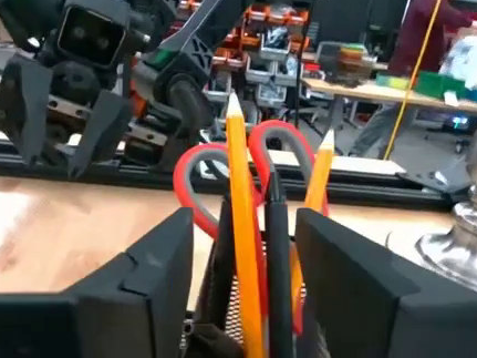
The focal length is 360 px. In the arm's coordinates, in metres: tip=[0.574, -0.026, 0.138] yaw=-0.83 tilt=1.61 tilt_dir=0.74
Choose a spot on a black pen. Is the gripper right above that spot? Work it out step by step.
Black pen: pixel (275, 236)
Where the gripper would land: (225, 341)
Offset right in the image ≈ 0.015 m
Offset up in the image ≈ 0.021 m
Image right, in the arm's axes = (cos(yaw), sin(yaw)) = (cos(-0.83), sin(-0.83)) = (0.675, -0.738)
Image up, in the arm's axes = (-sin(yaw), cos(yaw)) = (0.738, 0.675)
Move = offset right × image right + offset up × image up = 0.015 × (0.675, -0.738) + 0.021 × (0.738, 0.675) = (0.026, 0.003) m
Target = tip + move = (0.574, -0.026) + (0.026, 0.003) = (0.600, -0.023) m
Length of the move = √(0.026² + 0.003²) = 0.026 m
Lined up (within 0.02 m)? 0.026 ≥ 0.02, so no
